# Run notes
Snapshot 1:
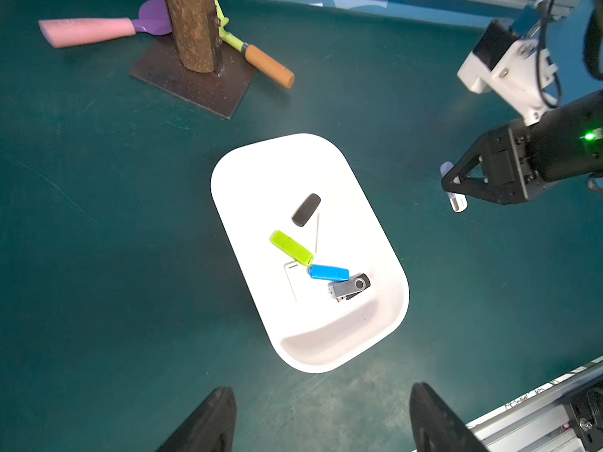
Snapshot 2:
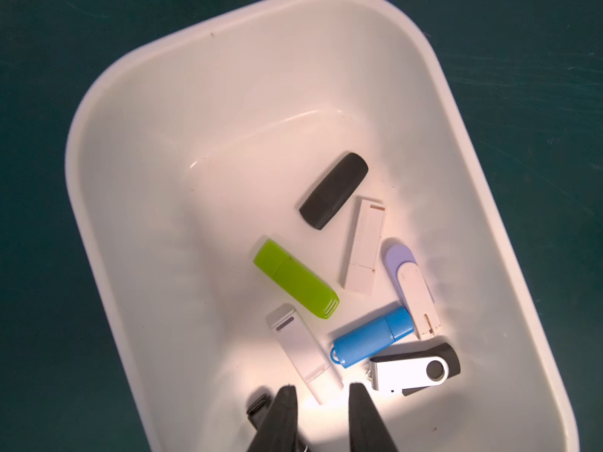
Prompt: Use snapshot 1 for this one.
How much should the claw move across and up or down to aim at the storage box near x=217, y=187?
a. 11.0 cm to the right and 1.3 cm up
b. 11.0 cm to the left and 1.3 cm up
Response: b

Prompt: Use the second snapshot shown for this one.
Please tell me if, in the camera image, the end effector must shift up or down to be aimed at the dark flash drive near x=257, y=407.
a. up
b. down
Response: b

